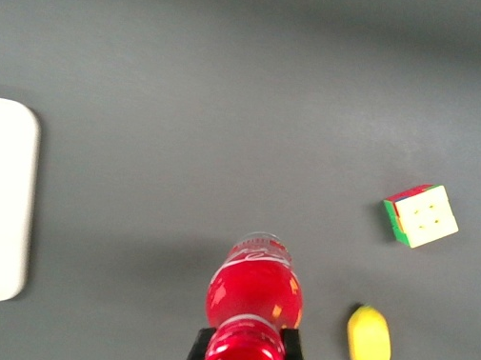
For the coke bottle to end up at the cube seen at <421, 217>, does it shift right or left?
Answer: right
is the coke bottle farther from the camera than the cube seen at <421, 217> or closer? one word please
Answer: closer
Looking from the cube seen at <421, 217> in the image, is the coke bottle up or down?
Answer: down
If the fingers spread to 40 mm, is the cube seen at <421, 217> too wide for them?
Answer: yes
